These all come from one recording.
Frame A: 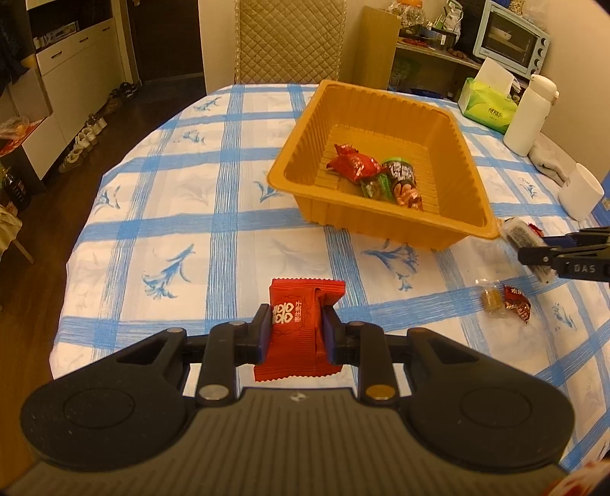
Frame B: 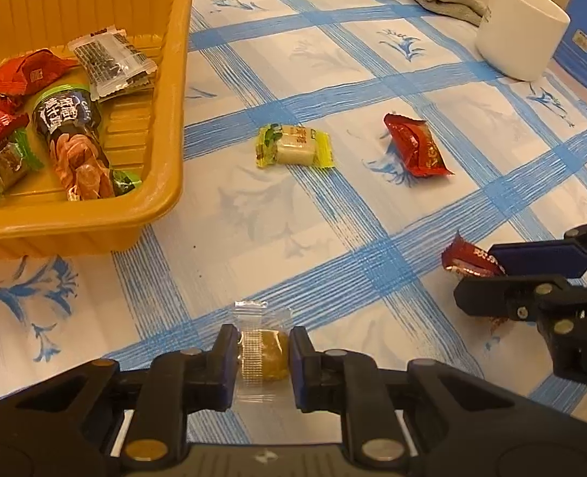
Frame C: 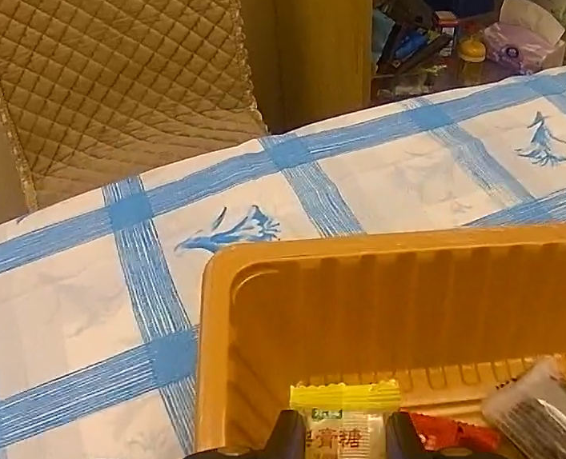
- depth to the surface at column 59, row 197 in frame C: 37.1 inches
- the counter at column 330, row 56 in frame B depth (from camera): 12.1 inches
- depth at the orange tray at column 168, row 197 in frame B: 5.1 inches
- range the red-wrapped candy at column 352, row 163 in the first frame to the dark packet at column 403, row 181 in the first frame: 2.5 inches
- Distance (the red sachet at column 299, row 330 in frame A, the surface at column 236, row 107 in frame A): 17.2 inches
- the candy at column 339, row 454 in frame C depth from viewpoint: 5.5 inches
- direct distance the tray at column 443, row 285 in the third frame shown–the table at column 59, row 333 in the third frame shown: 8.0 inches
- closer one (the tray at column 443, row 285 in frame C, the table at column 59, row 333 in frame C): the tray
